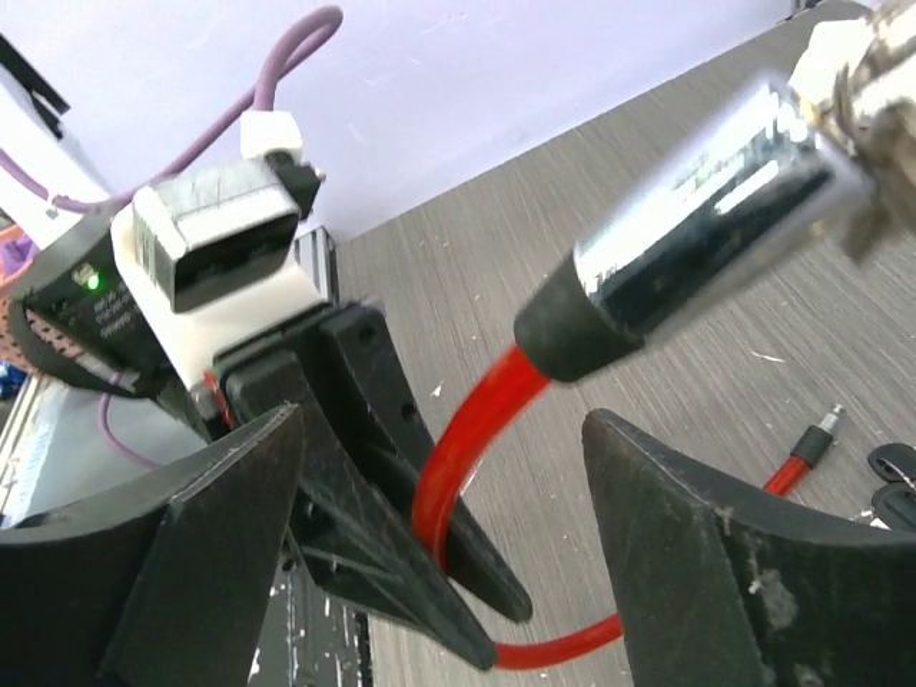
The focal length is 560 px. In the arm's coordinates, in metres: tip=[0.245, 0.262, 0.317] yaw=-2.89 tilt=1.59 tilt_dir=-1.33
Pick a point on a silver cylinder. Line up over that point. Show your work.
Silver cylinder: at (687, 215)
Going straight down, the gripper lands at: (616, 662)
Offset right in the image ≈ 0.063 m
Offset up in the image ≈ -0.008 m (measured parallel to the ground, though from here the point appears above the landing spot)
Image right, in the arm's axes = (cos(yaw), sin(yaw)) = (cos(-2.89), sin(-2.89)) = (-0.969, -0.249)
Image up, in the arm's axes = (-sin(yaw), cos(yaw)) = (0.249, -0.969)
Move = offset right · image right + offset up · image up = 0.063 · (-0.969, -0.249) + (-0.008) · (0.249, -0.969) = (-0.063, -0.008) m
Goal = tip + move = (0.245, 0.262) + (-0.063, -0.008) = (0.182, 0.254) m
Length of the move = √((-0.063)² + (-0.008)²) = 0.064 m
Lined up already (within 0.02 m)? 0.064 ≥ 0.02, so no
